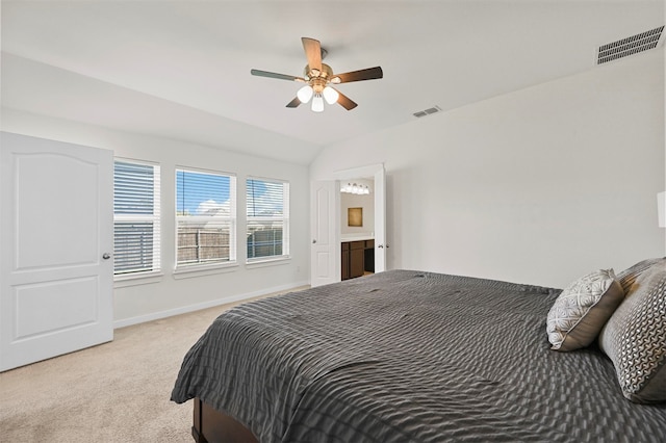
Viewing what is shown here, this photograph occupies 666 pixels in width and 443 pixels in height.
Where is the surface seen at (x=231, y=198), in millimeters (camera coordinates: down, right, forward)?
(-378, -1639, 4781)

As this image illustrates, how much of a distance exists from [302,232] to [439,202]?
2.84 metres

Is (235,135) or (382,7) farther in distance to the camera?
(235,135)

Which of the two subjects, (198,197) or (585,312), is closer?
(585,312)

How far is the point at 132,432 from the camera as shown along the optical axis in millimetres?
1802

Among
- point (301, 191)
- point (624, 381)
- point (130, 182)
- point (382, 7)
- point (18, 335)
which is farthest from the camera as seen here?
point (301, 191)

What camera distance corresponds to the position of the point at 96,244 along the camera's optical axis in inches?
123

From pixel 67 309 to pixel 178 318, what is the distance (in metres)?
1.23

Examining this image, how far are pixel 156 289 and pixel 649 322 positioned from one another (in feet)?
14.7

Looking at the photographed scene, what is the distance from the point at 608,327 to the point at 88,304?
407 cm

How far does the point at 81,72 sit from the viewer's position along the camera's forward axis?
2723 mm

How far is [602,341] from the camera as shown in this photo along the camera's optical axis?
1.07 m

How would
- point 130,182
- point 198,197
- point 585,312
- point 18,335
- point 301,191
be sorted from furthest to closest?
1. point 301,191
2. point 198,197
3. point 130,182
4. point 18,335
5. point 585,312

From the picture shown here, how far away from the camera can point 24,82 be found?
2684 millimetres

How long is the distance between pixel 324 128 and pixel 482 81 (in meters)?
2.20

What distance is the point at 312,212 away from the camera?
5328 mm

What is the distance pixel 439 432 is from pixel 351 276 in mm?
5705

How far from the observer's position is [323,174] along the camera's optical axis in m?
5.52

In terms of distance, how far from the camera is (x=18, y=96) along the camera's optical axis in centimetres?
281

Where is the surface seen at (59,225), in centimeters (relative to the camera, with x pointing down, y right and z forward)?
(4, -267, 290)

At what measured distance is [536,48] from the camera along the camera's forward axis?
244cm

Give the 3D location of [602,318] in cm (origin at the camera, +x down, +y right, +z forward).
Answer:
(36, 100, 110)
